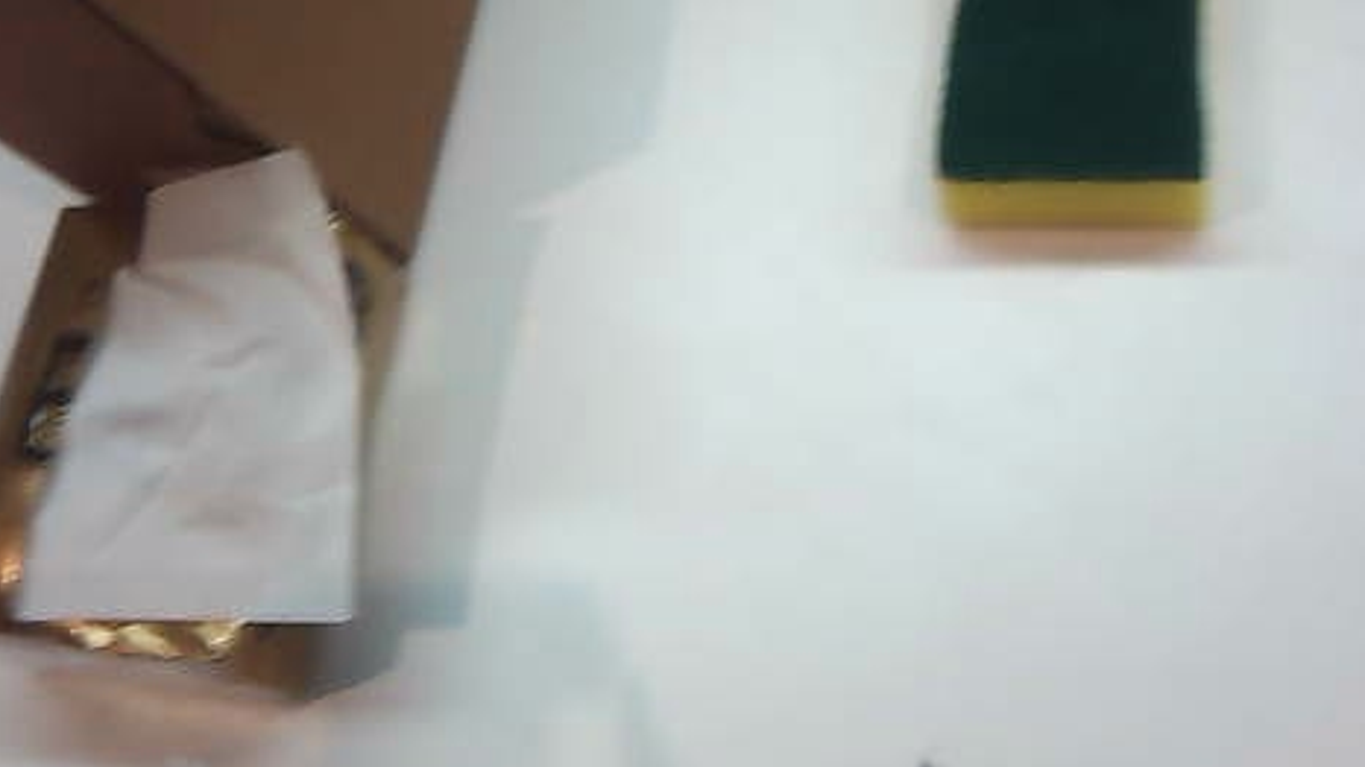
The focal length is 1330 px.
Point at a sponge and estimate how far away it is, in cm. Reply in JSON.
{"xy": [1073, 48], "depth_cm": 36.6}
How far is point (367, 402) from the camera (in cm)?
41.4
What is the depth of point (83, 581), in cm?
35.0
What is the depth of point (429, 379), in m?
0.416
